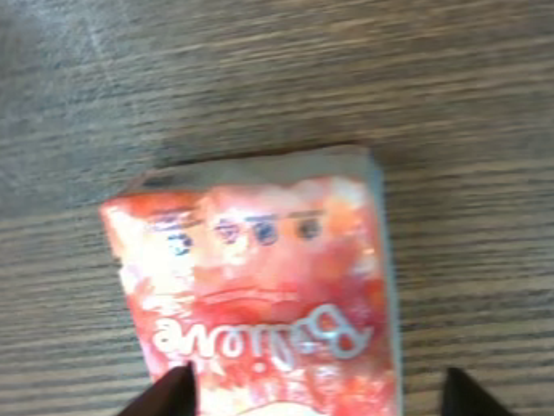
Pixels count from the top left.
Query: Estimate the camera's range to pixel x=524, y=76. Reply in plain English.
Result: Seen from the camera, pixel x=524, y=76 lies at a depth of 103 mm.
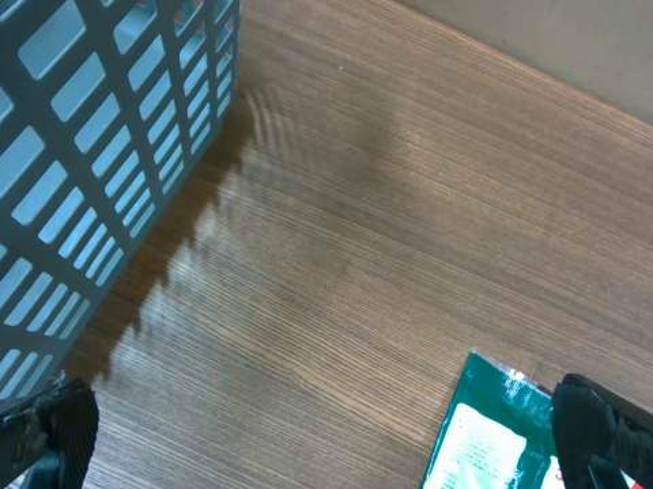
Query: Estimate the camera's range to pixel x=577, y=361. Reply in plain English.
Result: Seen from the camera, pixel x=577, y=361 lies at a depth of 347 mm.
